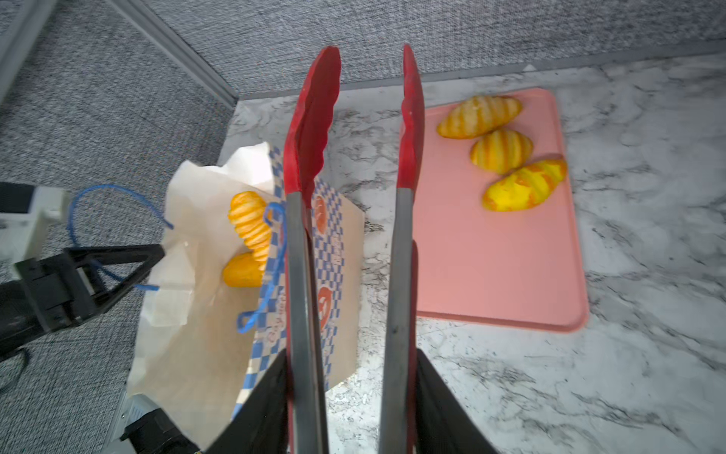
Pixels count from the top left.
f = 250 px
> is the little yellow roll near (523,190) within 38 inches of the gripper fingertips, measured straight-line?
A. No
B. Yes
B.
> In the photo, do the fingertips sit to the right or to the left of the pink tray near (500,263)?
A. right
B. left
B.
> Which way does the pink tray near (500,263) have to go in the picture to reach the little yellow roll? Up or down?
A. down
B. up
B.
